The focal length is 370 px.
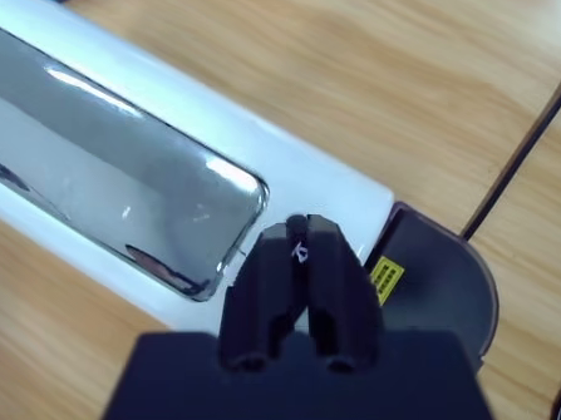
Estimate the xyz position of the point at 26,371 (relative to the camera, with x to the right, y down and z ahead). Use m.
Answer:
(-0.254, 0.162, 0.368)

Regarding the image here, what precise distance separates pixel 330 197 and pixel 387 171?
225 millimetres

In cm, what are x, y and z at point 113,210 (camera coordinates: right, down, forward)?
(-5.8, 0.0, 13.4)

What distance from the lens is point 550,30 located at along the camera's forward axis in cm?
33.3

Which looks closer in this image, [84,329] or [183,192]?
[183,192]

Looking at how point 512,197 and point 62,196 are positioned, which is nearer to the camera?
point 62,196

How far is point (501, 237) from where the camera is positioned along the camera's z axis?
32.1 cm

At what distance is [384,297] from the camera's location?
0.169 m

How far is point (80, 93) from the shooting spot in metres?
0.142

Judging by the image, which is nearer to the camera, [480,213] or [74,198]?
[74,198]

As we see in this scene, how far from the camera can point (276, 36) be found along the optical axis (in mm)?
369

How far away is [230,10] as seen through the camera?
377 millimetres

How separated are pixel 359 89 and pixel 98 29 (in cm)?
23.9

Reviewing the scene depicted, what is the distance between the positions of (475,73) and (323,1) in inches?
6.08

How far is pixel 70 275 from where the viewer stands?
14.63 inches

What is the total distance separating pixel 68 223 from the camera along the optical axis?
0.460ft

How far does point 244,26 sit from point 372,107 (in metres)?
0.145

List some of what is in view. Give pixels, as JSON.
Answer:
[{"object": "grey water tank", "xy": [443, 290]}]
